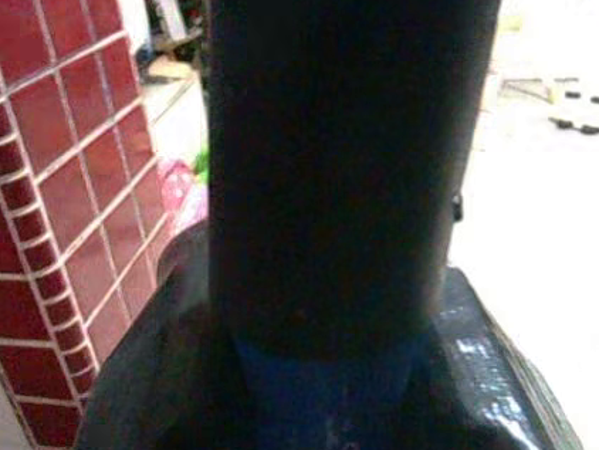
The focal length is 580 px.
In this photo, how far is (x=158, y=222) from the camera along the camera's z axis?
0.441 meters

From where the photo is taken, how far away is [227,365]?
6.1 centimetres

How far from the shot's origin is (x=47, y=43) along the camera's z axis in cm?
29.4

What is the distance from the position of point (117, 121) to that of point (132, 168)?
3.8 cm

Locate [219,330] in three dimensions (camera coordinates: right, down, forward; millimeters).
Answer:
(-9, 11, 63)

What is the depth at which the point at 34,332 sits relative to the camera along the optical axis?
32.6 centimetres

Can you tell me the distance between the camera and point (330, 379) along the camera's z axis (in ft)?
0.196

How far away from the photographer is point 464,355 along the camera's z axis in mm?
63

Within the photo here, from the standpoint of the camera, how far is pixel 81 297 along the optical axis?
33.2cm

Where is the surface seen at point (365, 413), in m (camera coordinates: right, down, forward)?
(0.007, 0.020, 0.063)

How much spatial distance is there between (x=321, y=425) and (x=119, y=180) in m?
0.341

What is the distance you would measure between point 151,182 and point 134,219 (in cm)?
4.0

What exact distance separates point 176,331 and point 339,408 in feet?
0.063

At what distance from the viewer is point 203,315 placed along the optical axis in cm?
6.4

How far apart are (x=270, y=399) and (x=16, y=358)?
0.336 meters

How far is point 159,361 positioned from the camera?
6.0cm

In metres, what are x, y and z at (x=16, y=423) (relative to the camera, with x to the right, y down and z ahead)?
(-0.200, 0.140, 0.393)

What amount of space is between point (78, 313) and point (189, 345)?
29.7 cm
